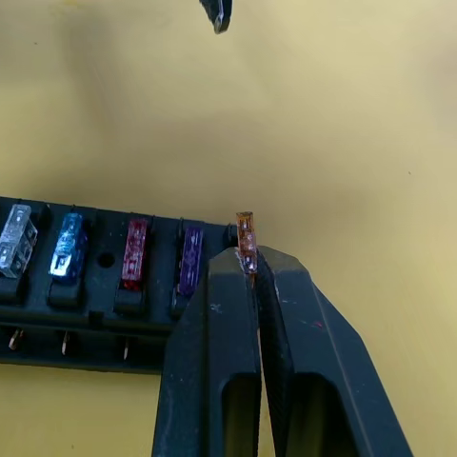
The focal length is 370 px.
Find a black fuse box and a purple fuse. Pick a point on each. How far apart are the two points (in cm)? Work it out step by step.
Black fuse box: at (30, 319), depth ≈ 10.1 cm
Purple fuse: at (193, 233), depth ≈ 11.2 cm
Gap across the image ≈ 5.0 cm
Depth gap = 11.2 − 10.1 = 1.1 cm
Straight-line distance = √(gap across the image² + depth gap²) = √(5.0² + 1.1²) = 5.1 cm
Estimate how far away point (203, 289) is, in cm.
7.7
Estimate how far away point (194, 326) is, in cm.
6.7
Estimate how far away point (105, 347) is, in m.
0.11
